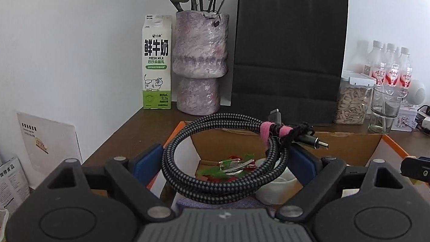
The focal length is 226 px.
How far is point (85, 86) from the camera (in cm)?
65.2
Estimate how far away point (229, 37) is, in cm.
54.5
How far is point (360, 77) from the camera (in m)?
0.489
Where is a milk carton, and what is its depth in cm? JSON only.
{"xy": [157, 65], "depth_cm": 52.4}
